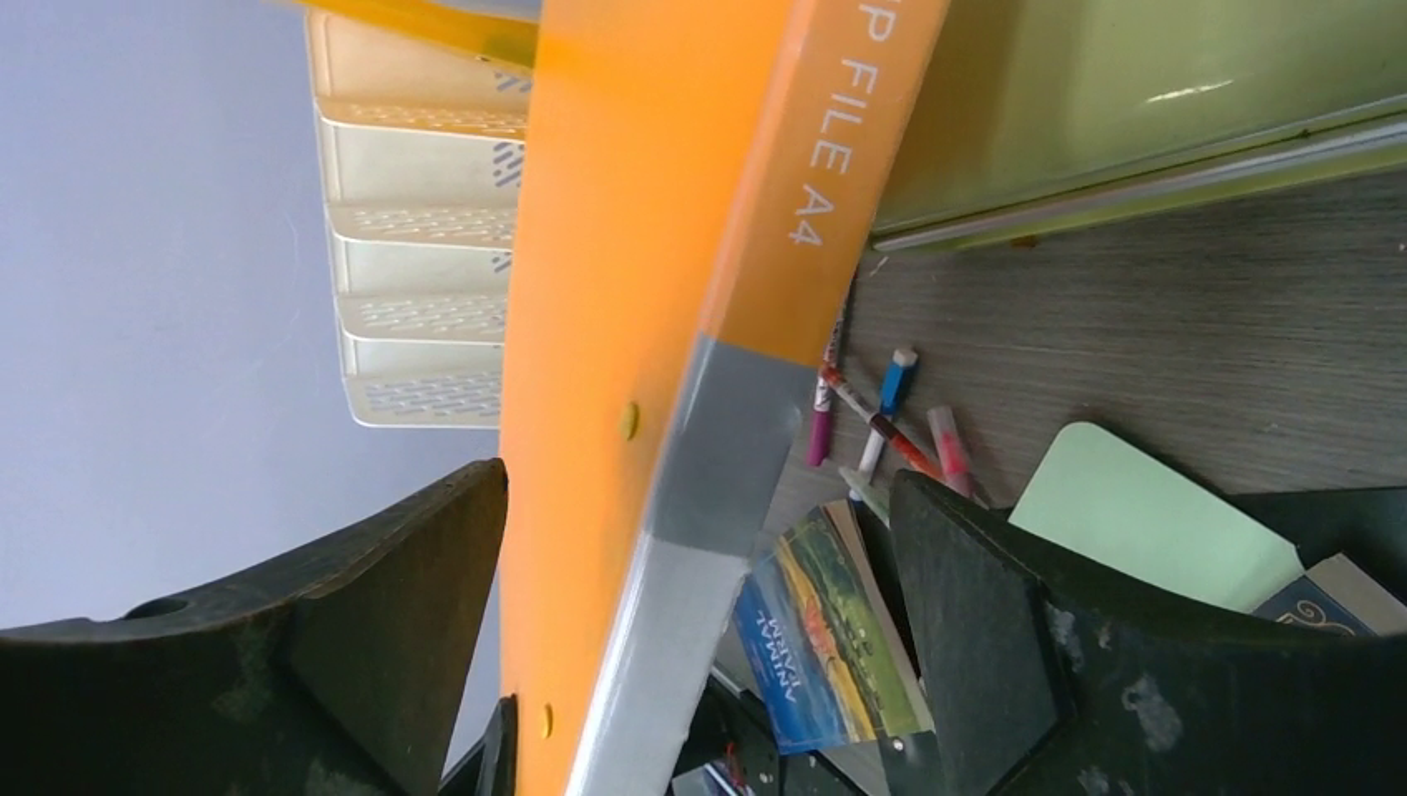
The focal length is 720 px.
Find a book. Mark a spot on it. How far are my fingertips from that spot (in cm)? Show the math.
Where the fingertips would meet: at (692, 481), depth: about 14.9 cm
Book: at (828, 659), depth: about 49.6 cm
Ahead = object depth - fingertip depth = 49.6 - 14.9 = 34.7 cm
Right of the fingertips: about 8.7 cm
Down from the fingertips: about 16.2 cm
Distance = sqrt(ahead^2 + right^2 + down^2) = sqrt(34.7^2 + 8.7^2 + 16.2^2) = 39.3 cm
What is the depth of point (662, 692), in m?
0.151
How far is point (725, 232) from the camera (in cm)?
12.3
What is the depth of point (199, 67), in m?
0.636
